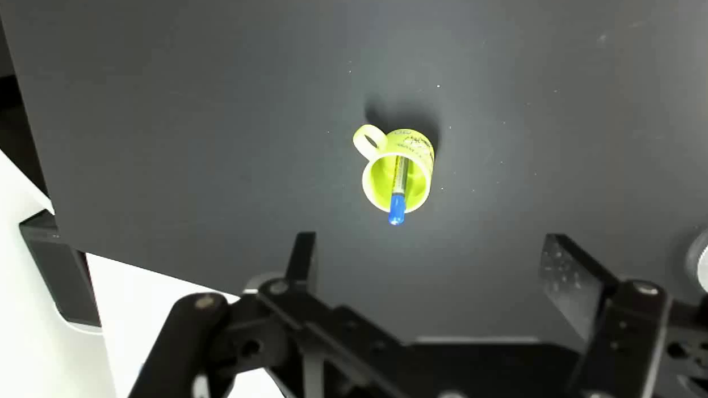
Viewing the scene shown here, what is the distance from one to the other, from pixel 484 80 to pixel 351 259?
0.36 metres

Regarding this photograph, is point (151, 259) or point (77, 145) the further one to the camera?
point (151, 259)

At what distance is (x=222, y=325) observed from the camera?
0.344 ft

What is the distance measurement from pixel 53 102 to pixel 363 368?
84.0 cm

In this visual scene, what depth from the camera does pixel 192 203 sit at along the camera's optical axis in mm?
751

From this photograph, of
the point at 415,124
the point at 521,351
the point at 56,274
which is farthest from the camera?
the point at 56,274

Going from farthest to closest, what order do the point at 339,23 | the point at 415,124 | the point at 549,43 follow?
1. the point at 415,124
2. the point at 339,23
3. the point at 549,43

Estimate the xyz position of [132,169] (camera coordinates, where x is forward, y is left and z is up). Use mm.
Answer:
(744, 396, 53)

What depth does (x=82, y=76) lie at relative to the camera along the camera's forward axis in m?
0.68

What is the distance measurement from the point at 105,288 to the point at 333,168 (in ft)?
2.07

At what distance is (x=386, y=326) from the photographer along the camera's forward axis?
31.00 inches

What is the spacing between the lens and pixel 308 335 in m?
0.09

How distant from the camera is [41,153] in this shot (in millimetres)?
773

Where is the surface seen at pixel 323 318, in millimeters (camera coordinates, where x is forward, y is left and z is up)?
(96, 7, -27)

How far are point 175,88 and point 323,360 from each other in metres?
0.65

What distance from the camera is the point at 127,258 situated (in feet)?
2.81

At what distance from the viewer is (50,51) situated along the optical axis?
0.67 metres

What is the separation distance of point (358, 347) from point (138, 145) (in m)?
0.74

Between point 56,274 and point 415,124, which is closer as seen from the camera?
point 415,124

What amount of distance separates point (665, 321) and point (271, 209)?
2.157 ft

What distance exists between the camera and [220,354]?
0.351ft

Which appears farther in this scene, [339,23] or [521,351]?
[339,23]

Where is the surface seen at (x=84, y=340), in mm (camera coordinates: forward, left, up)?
(1522, 983, -518)
